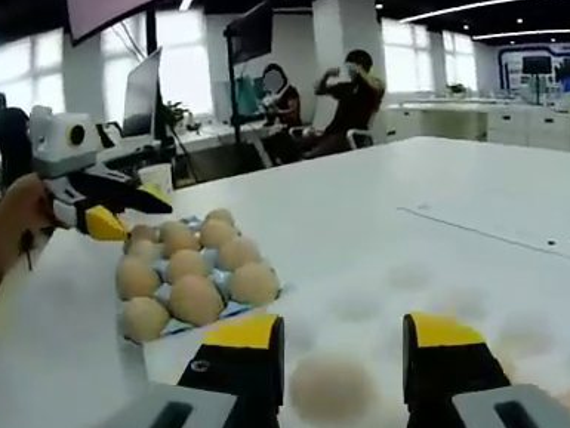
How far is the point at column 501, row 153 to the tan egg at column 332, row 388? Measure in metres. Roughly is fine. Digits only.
0.79
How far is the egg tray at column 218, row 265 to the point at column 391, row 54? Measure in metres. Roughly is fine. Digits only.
5.88
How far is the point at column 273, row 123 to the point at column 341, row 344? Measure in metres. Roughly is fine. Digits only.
2.37
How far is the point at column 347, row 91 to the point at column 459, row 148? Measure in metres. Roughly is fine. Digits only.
1.51
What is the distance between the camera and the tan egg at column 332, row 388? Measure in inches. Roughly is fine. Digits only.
6
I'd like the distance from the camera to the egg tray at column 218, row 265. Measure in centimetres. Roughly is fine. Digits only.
29
